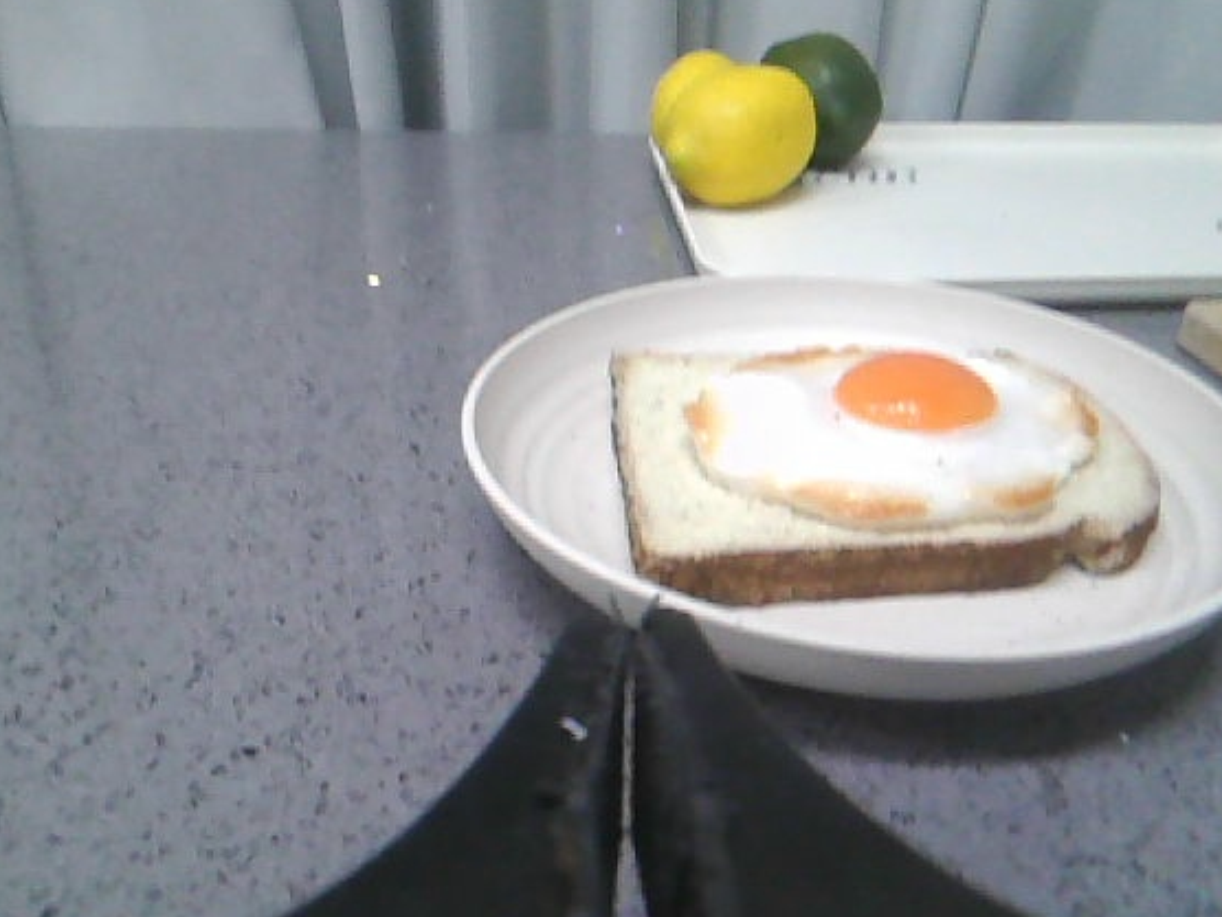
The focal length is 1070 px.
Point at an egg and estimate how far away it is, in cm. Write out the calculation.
Pixel: (871, 438)
Edge pixels: (693, 437), (1095, 437)
Apparent span = 1095 - 693 = 402 px
Physical span: about 10.4 cm
Depth = focal length * physical span / apparent span = 1070 * 10.4 / 402 = 27.7 cm
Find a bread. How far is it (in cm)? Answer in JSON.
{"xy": [724, 546], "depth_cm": 24.4}
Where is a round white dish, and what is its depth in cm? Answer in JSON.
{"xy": [539, 447], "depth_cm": 30.2}
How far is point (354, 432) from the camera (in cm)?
32.7
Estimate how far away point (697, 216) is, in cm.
51.6
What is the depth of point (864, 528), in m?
0.249
